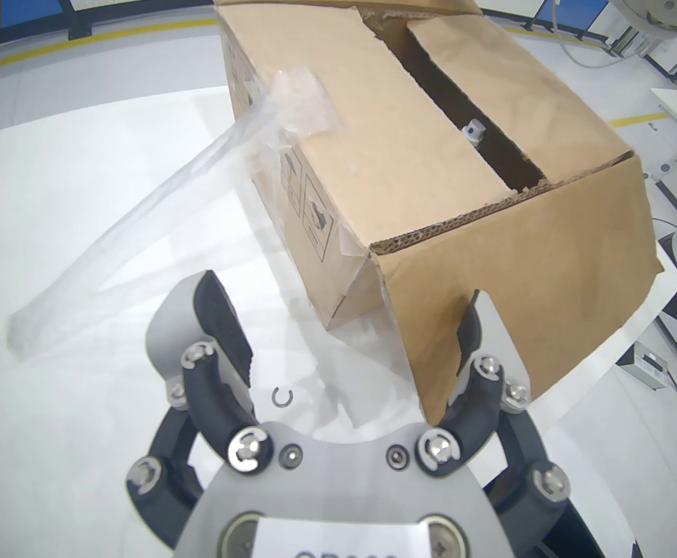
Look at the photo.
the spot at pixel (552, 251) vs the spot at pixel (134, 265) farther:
the spot at pixel (134, 265)
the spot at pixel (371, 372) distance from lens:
24.9 cm
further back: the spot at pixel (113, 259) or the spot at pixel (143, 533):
the spot at pixel (113, 259)
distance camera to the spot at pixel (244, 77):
16.6 cm
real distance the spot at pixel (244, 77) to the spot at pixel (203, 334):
18.0 cm
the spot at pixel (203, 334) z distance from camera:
7.9 cm
